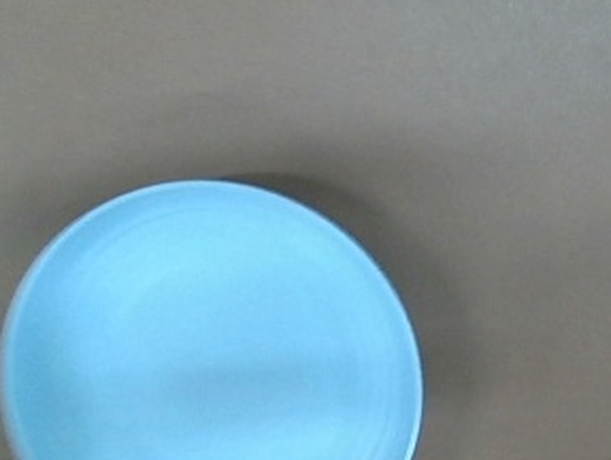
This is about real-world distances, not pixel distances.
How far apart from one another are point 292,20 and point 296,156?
61 mm

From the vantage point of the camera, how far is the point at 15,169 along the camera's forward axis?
0.408 meters

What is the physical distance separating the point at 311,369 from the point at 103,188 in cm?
13.1

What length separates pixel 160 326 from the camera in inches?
15.94

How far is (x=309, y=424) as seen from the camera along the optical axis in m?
0.403

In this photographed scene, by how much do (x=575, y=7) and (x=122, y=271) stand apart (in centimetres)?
24.2

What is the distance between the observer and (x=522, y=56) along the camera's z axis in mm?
372

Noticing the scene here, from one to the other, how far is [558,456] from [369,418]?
0.100 metres

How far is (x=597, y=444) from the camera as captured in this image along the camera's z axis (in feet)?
1.297

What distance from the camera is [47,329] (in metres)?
0.401

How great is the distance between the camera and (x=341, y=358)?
0.395 meters

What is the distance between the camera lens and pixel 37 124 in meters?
0.403

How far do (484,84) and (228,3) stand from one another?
0.121m

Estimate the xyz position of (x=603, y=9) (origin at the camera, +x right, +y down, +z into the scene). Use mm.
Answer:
(135, -100, 365)

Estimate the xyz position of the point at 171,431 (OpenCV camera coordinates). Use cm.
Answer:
(-6.5, 10.0, 41.2)

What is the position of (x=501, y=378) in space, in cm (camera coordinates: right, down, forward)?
(9.7, 7.3, 39.6)

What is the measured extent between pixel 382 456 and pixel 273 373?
66mm

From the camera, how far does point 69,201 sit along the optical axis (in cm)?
40.8
